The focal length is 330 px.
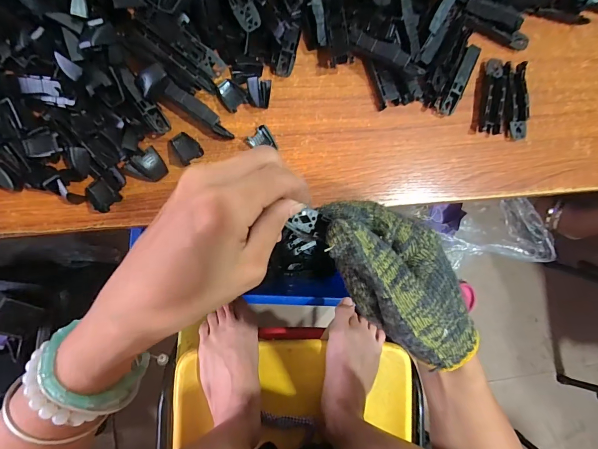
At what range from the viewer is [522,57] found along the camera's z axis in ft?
0.97

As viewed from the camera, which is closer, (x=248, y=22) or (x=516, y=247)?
(x=248, y=22)

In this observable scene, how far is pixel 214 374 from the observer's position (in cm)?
42.5

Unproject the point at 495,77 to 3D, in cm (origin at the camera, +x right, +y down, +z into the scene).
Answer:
(17.0, -12.7, 28.6)

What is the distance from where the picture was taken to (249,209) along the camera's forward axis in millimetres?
151

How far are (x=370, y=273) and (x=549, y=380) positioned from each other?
3.696 feet

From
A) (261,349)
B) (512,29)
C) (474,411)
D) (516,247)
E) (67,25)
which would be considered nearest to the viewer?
(67,25)

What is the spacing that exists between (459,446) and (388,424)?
0.25 m

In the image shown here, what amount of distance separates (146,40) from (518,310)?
43.71 inches

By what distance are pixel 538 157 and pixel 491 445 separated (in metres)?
0.24

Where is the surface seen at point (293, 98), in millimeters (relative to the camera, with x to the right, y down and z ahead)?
(-5, -104, 269)

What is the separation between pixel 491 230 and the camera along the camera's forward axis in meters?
0.79

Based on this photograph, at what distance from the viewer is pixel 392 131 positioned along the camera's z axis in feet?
0.92

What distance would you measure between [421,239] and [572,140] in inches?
8.53

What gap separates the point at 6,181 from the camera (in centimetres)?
22.5

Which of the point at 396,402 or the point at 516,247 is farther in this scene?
the point at 516,247

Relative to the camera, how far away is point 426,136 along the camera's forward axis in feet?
0.93

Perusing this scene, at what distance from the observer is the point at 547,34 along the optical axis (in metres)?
0.30

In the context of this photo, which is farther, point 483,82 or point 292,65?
point 483,82

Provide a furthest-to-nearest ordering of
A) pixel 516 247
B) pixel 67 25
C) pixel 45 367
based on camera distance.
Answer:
1. pixel 516 247
2. pixel 67 25
3. pixel 45 367

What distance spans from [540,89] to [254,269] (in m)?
0.31

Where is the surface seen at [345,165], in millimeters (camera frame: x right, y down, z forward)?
(39, -49, 274)

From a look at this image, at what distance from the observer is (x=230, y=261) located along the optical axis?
0.16 meters
